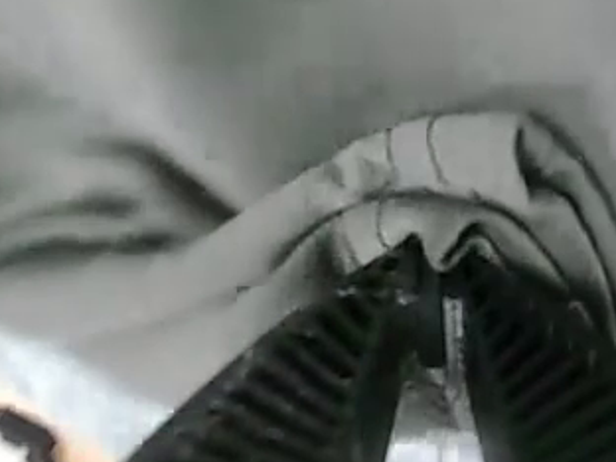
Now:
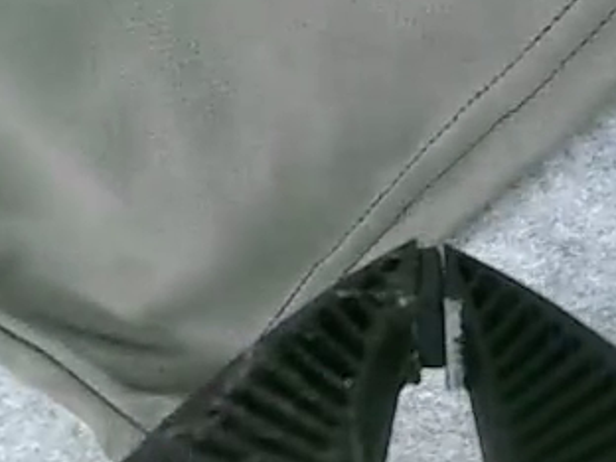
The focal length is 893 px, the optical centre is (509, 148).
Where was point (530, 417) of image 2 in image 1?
on the gripper
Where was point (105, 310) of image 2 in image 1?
hidden
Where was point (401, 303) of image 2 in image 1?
on the gripper
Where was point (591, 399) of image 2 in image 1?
on the gripper
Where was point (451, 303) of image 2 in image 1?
on the gripper
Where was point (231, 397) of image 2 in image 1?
on the gripper
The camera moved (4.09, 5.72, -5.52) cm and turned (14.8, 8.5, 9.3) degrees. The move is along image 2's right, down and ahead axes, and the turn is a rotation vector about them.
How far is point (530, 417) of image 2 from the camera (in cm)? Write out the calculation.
Match in image 1: it moves with the camera, so can't triangulate
Depth ≈ 9.9 cm
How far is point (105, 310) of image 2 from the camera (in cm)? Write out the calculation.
Match in image 1: hidden, so can't triangulate
Depth ≈ 21.6 cm
